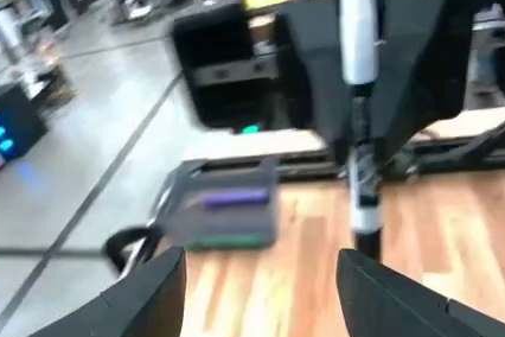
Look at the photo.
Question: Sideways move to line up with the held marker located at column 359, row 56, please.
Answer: I'd say 31mm to the right.

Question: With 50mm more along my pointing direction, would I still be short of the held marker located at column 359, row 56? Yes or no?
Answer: no

